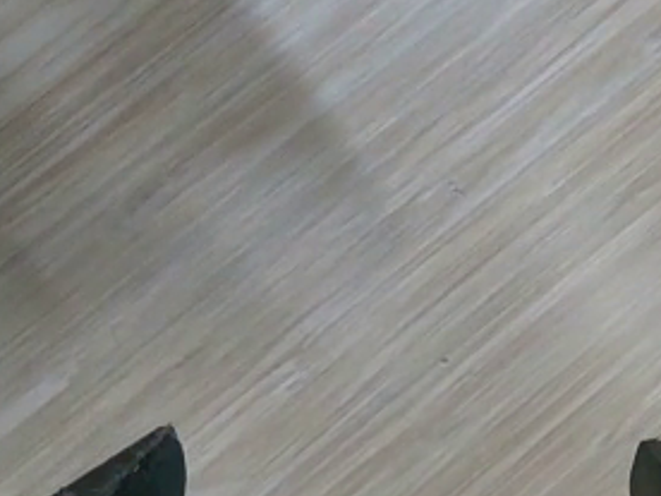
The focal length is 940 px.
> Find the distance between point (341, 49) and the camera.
0.173 meters
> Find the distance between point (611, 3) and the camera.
0.194 meters
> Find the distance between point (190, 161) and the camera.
0.171 meters
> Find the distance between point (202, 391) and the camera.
0.195 meters
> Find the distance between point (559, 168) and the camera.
0.209 meters
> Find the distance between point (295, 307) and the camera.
0.195 meters
